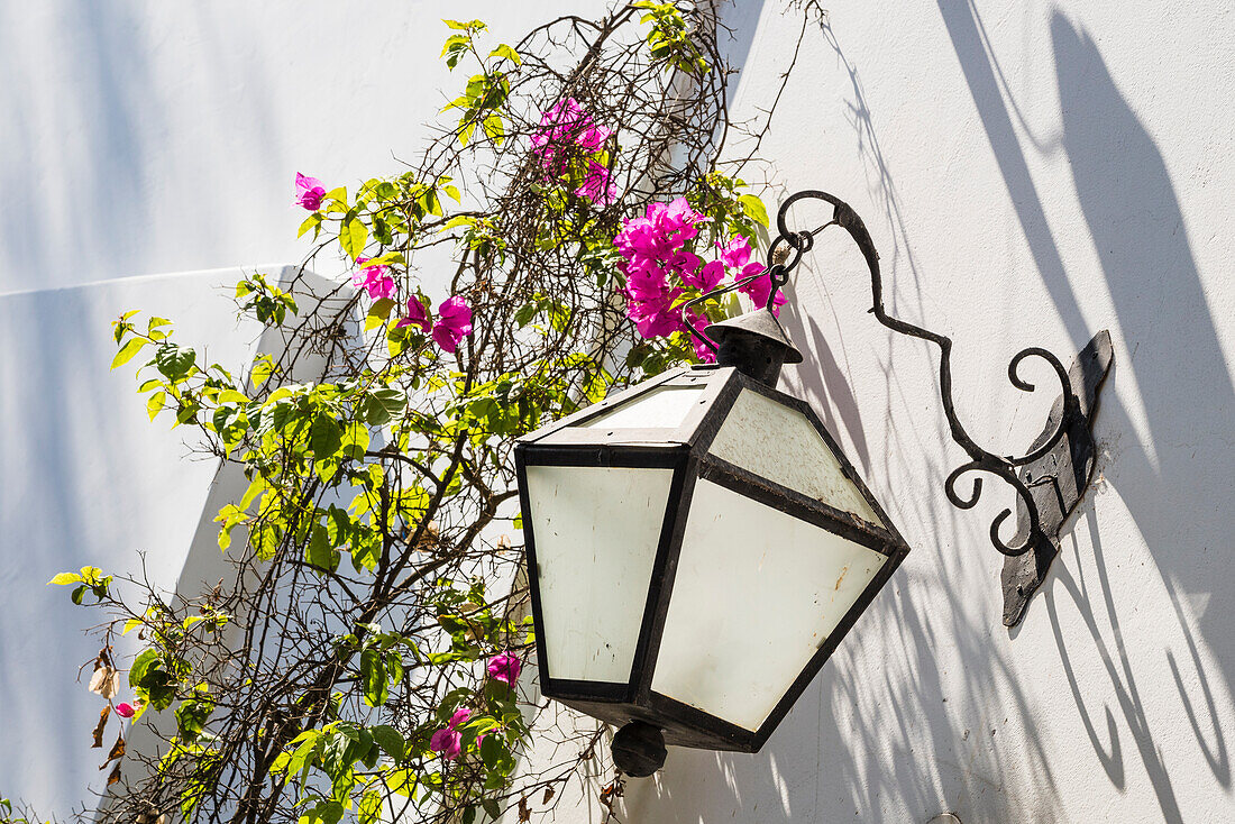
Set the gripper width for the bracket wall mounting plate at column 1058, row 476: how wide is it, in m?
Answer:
0.06 metres.
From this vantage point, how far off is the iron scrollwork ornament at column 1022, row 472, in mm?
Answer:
1440 millimetres.
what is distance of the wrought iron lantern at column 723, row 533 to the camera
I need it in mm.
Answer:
1171 millimetres.
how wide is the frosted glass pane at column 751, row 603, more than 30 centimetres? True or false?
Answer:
False.
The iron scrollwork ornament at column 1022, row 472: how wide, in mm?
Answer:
208 millimetres.
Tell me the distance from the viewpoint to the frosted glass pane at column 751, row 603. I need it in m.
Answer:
1.19 metres.
